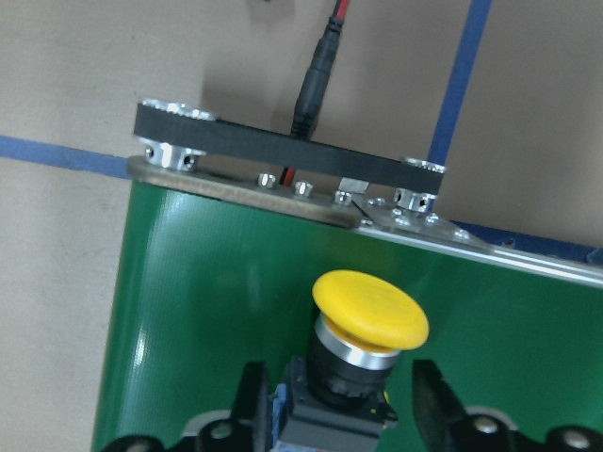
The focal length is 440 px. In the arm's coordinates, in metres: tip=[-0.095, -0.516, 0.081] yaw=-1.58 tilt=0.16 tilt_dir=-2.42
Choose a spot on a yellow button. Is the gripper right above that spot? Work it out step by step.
Yellow button: pixel (369, 308)
Going straight down, the gripper lands at: (337, 384)
Error right in the image ≈ 0.008 m
Error up in the image ≈ 0.036 m
Image right, in the arm's axes = (cos(yaw), sin(yaw)) = (cos(-1.58), sin(-1.58)) = (-0.009, -1.000)
Image up, in the arm's axes = (-sin(yaw), cos(yaw)) = (1.000, -0.009)
Move = error right · image right + error up · image up = 0.008 · (-0.009, -1.000) + 0.036 · (1.000, -0.009) = (0.036, -0.008) m
Target = tip + move = (-0.095, -0.516) + (0.036, -0.008) = (-0.059, -0.524) m
Length of the move = √(0.036² + (-0.008)²) = 0.037 m
Lined up (within 0.02 m)? 0.037 ≥ 0.02, so no
